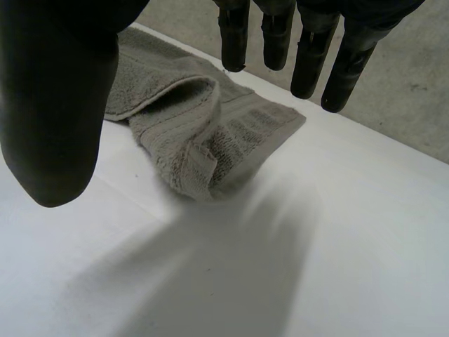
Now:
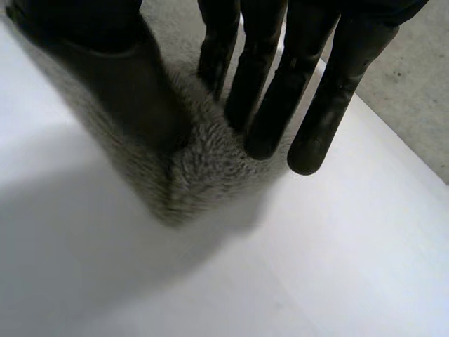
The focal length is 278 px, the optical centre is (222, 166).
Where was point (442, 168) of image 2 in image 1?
[381, 126]
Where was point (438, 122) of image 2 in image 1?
[360, 89]
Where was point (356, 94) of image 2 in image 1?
[287, 90]
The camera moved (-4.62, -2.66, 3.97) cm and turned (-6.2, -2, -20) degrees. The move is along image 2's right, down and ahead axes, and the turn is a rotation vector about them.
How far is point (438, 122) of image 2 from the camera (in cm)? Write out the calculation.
Same point in image 1: (360, 89)
Lens distortion: small
With the camera's turn undone = (360, 89) rotated by (6.2, 2, 20) degrees = (400, 111)
Disparity in x = 400 - 438 = -38 px
Pixels from centre = 400 - 222 = 178 px
Depth = (focal length * move right - pixels from centre * move ahead) / disparity = (278 * (-4.62) - 178 * 3.97) / (-38) = (-1284.36 - 706.66) / (-38) = -1991.02 / (-38) = 52.4 cm
